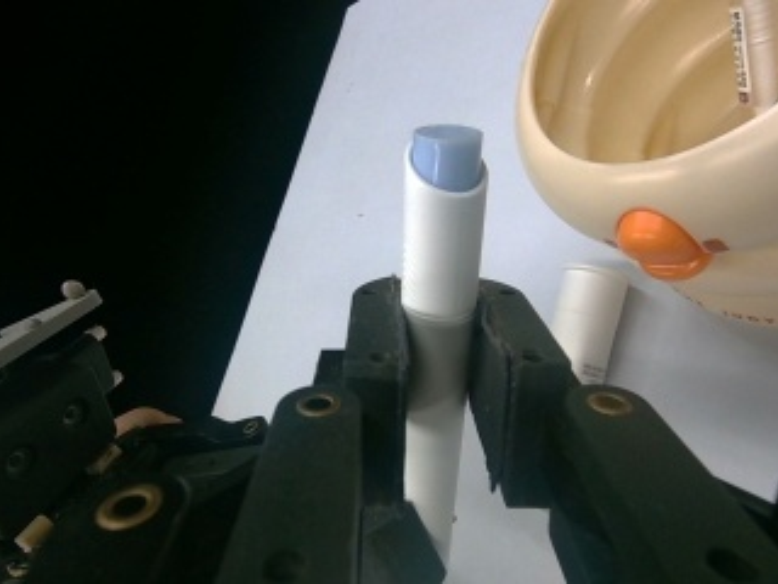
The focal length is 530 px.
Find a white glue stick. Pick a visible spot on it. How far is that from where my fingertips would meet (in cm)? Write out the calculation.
Where the fingertips would meet: pixel (429, 331), depth ≈ 11.2 cm
White glue stick: pixel (592, 298), depth ≈ 19.6 cm
Forward = object depth - fingertip depth = 19.6 - 11.2 = 8.4 cm
Right of the fingertips ≈ 6.7 cm
Down from the fingertips ≈ -0.6 cm
Distance = √(forward² + right² + down²) = √(8.4² + 6.7² + (-0.6)²) = 10.8 cm
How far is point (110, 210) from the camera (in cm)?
87.5
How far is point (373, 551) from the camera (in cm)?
10.5
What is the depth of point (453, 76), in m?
0.35
